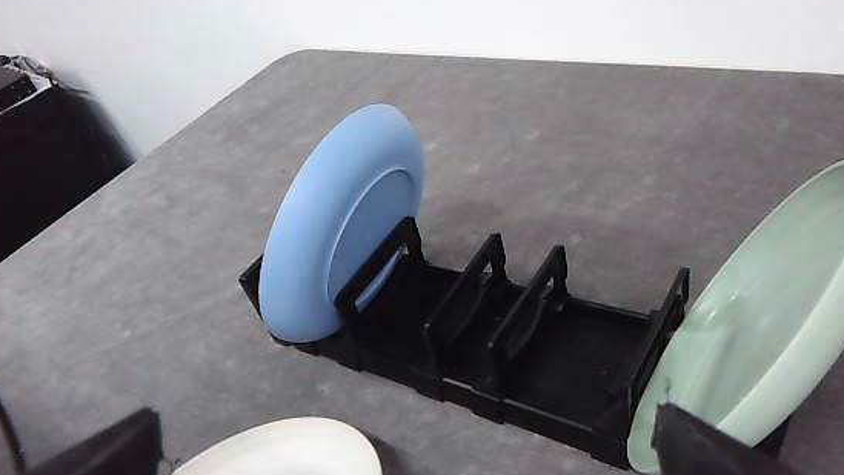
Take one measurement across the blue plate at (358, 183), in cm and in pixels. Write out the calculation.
Real size ≈ 18.5 cm
Edge pixels: (267, 326), (407, 118)
Size in the image = √((407 - 267)² + (326 - 118)²) = 251 px
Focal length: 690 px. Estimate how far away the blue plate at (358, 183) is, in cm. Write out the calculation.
Distance from the camera = focal length × real size / size in the image = 690 × 18.5 / 251 = 50.9 cm
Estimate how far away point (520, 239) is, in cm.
63.0
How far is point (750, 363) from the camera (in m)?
0.415
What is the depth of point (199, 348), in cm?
64.5
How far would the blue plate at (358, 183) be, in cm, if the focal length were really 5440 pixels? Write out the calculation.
Distance from the camera = focal length × real size / size in the image = 5440 × 18.5 / 251 = 401.0 cm
